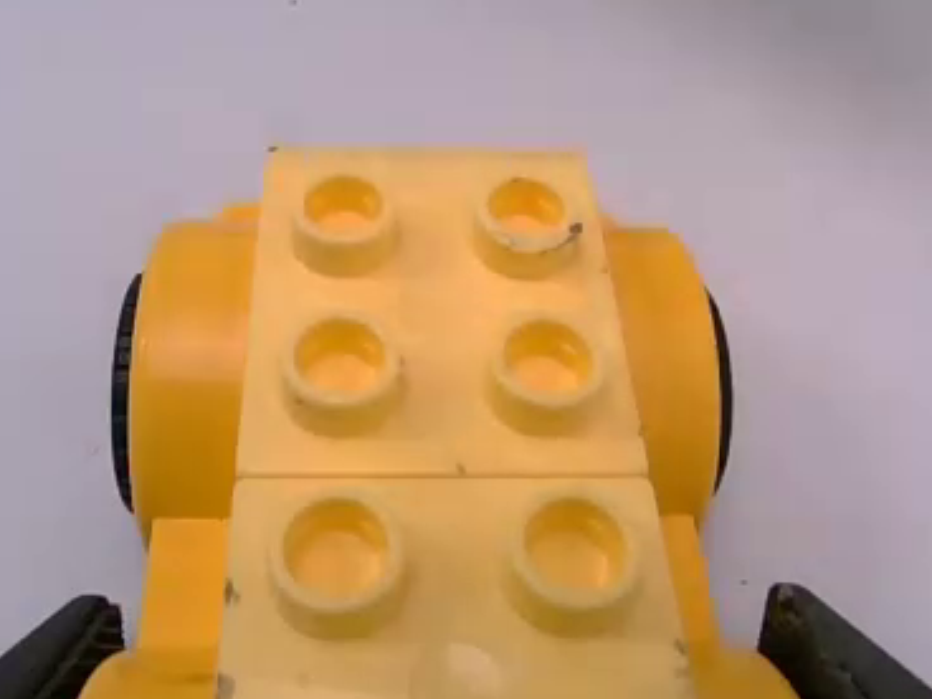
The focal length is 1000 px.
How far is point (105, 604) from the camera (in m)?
0.09
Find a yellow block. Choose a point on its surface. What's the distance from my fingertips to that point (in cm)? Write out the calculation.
Where the fingertips would meet: pixel (435, 649), depth ≈ 9.5 cm
Yellow block: pixel (457, 697), depth ≈ 6.2 cm
Forward = object depth - fingertip depth = 6.2 - 9.5 = -3.3 cm
Right of the fingertips ≈ 0.1 cm
Down from the fingertips ≈ -0.9 cm
Distance = √(forward² + right² + down²) = √((-3.3)² + 0.1² + (-0.9)²) = 3.4 cm
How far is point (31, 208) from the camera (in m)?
0.14
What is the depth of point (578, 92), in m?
0.17
